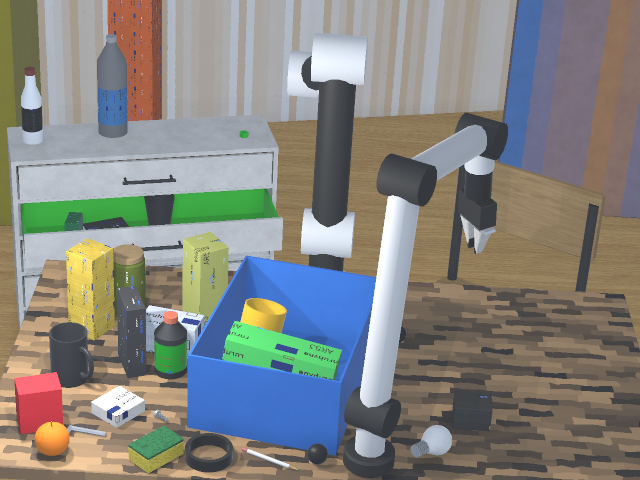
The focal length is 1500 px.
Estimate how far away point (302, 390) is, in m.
2.828
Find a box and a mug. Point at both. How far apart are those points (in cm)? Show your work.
Box: at (131, 331), depth ≈ 301.9 cm
Mug: at (70, 354), depth ≈ 299.3 cm
Gap across the image ≈ 12.7 cm
Depth gap = 301.9 - 299.3 = 2.6 cm
Straight-line distance = sqrt(gap across the image^2 + depth gap^2) = sqrt(12.7^2 + 2.6^2) = 13.0 cm
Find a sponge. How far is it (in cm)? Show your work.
Location: (156, 449)
Edges: (133, 461), (179, 436)
Apparent size = sqrt((179 - 133)^2 + (461 - 436)^2) = 52 px
Physical size ≈ 9.9 cm
Depth = focal length * physical size / apparent size = 1500 * 9.9 / 52 = 285.6 cm
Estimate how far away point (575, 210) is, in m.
3.941
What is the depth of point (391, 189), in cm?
260.6
